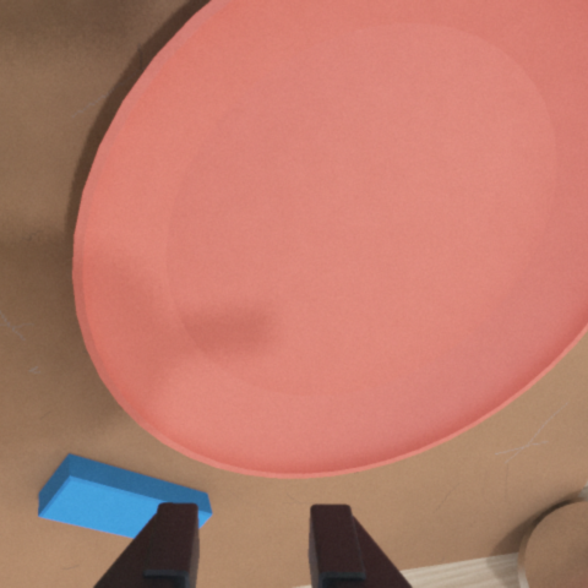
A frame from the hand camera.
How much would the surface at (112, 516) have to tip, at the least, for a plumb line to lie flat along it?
Approximately 90 deg
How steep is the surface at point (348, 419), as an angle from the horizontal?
Approximately 24 deg
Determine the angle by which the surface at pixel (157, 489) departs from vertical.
Approximately 0 deg
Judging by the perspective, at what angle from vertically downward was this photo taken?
Approximately 39 deg
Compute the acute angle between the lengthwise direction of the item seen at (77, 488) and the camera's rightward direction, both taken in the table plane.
Approximately 40 deg
